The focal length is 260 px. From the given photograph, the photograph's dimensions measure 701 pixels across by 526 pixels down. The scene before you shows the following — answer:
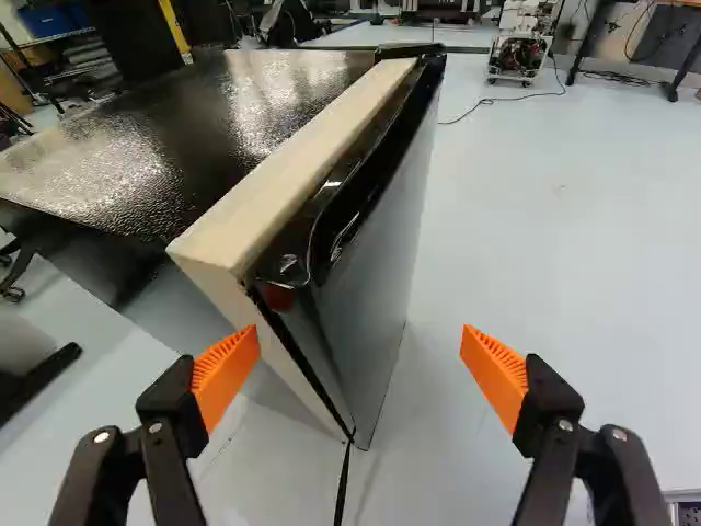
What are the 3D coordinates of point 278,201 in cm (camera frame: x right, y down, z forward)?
(-5.5, -4.8, 17.4)

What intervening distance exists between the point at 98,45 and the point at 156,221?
4.778 meters

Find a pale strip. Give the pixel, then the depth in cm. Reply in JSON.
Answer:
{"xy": [275, 164], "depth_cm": 20.4}

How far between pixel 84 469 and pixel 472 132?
2.386 m

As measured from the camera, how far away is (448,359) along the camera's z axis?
88.6cm

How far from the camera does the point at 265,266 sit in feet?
0.477

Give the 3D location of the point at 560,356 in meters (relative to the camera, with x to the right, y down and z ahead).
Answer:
(0.676, 0.282, 0.879)

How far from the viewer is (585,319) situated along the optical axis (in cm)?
96.1

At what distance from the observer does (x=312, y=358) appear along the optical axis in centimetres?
21.7

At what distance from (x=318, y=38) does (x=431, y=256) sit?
5004 mm

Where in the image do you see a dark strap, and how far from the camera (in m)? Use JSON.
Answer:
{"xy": [343, 482], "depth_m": 0.684}

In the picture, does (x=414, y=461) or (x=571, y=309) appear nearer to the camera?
(x=414, y=461)

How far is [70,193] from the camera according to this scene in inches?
7.83

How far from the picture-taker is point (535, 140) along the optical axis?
1828 mm

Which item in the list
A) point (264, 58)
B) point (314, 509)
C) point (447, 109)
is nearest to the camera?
point (264, 58)

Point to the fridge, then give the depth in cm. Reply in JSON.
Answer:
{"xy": [144, 132], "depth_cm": 26.2}

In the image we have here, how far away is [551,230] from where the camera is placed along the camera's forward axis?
49.65 inches

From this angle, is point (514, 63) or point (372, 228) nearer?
point (372, 228)

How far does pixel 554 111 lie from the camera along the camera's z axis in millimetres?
2122

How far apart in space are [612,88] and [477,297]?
304.5 centimetres
